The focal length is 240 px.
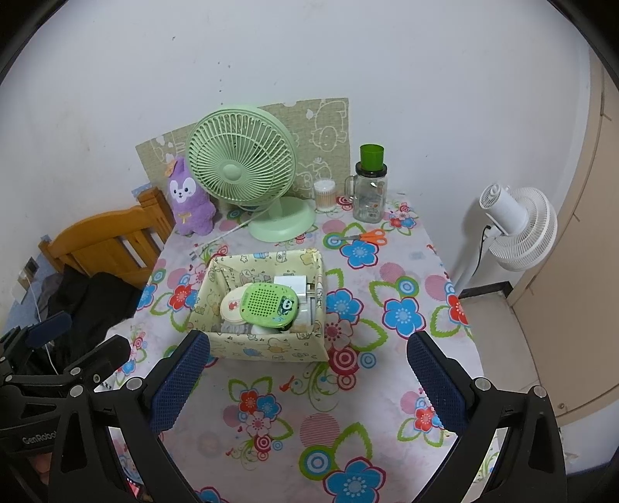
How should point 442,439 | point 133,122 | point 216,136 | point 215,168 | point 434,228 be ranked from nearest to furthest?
point 442,439 → point 216,136 → point 215,168 → point 133,122 → point 434,228

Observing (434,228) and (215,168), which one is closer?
(215,168)

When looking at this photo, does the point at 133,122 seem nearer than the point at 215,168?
No

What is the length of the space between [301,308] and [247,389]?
0.535 ft

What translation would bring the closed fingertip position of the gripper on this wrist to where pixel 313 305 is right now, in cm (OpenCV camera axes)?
(0.9, 3.4, 28.1)

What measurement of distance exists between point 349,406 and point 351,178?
470mm

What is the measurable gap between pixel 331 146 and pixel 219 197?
315 mm

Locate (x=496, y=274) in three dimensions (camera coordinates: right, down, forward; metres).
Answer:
(1.072, 0.054, 1.035)

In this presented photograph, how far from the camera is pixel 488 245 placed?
609 mm

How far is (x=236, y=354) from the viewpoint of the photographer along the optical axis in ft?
1.119

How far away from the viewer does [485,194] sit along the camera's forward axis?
0.549 m

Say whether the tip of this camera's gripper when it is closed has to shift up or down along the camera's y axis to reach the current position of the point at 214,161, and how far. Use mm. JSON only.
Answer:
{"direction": "up", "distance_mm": 217}

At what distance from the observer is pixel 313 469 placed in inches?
9.52

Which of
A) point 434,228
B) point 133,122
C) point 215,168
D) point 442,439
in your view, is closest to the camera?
point 442,439

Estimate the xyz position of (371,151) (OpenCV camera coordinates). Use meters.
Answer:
(0.133, -0.234, 0.442)

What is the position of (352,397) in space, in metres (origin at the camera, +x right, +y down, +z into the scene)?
(0.067, 0.198, 0.313)

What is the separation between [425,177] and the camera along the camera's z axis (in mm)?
625

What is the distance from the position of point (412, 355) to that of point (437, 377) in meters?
0.024

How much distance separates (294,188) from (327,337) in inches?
17.23

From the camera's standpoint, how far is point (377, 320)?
1.297 ft

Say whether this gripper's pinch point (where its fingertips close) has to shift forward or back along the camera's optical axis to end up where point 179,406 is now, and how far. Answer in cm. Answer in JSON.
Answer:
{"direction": "back", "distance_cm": 5.4}

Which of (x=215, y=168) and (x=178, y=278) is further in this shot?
(x=178, y=278)

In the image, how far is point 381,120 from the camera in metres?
0.507

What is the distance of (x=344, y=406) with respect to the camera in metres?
0.305

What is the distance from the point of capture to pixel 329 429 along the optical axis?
283 mm

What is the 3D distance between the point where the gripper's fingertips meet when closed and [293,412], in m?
0.256

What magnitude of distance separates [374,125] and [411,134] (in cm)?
10.8
